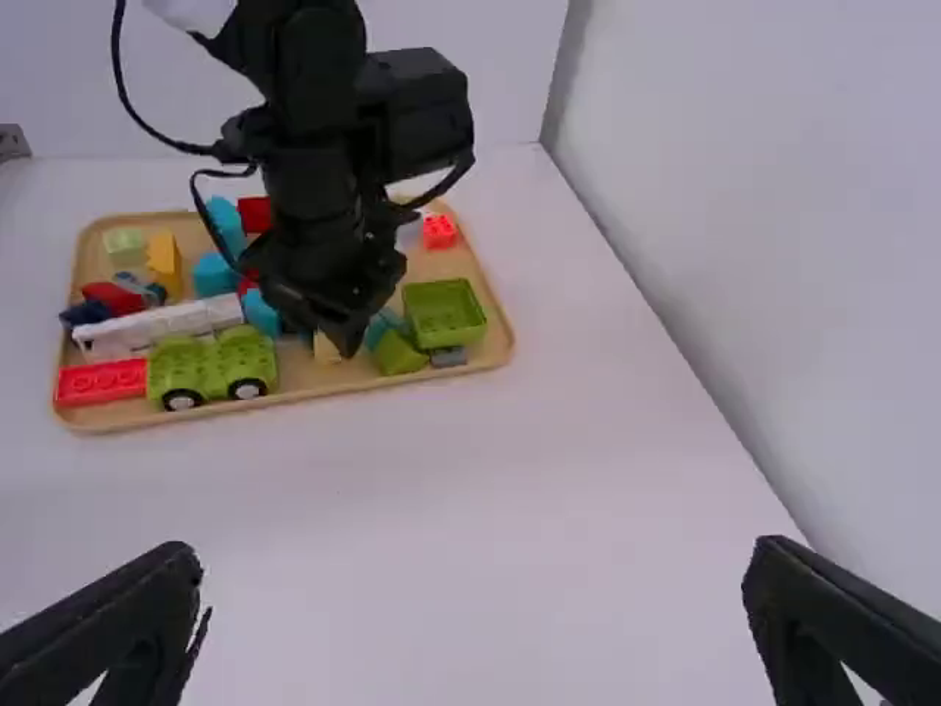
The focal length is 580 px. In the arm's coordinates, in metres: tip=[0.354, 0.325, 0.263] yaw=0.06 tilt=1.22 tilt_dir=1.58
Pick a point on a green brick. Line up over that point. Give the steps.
Green brick: pixel (443, 312)
Where the gripper would land: below the picture
Gap right in the picture: about 0.008 m
Gap up in the picture: about 0.344 m
Picture right, in the arm's axes = (cos(yaw), sin(yaw)) = (cos(0.06), sin(0.06)) = (0.998, 0.060)
Picture up, in the arm's axes = (-sin(yaw), cos(yaw)) = (-0.060, 0.998)
Move = gap right * picture right + gap up * picture up = 0.008 * (0.998, 0.060) + 0.344 * (-0.060, 0.998) = (-0.013, 0.344) m
New position = tip + move = (0.354, 0.325) + (-0.013, 0.344) = (0.341, 0.669) m
Distance to move = sqrt((-0.013)^2 + 0.344^2) = 0.344 m
Lined up before moving (within 0.02 m)? 0.344 >= 0.02, so no
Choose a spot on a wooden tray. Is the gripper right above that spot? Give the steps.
Wooden tray: pixel (294, 396)
Where the gripper would land: below the picture
Gap right in the picture: about -0.108 m
Gap up in the picture: about 0.261 m
Picture right, in the arm's axes = (cos(yaw), sin(yaw)) = (cos(0.06), sin(0.06)) = (0.998, 0.060)
Picture up, in the arm's axes = (-sin(yaw), cos(yaw)) = (-0.060, 0.998)
Move = gap right * picture right + gap up * picture up = -0.108 * (0.998, 0.060) + 0.261 * (-0.060, 0.998) = (-0.123, 0.254) m
New position = tip + move = (0.354, 0.325) + (-0.123, 0.254) = (0.231, 0.579) m
Distance to move = sqrt((-0.123)^2 + 0.254^2) = 0.282 m
Lined up (within 0.02 m)? 0.282 >= 0.02, so no
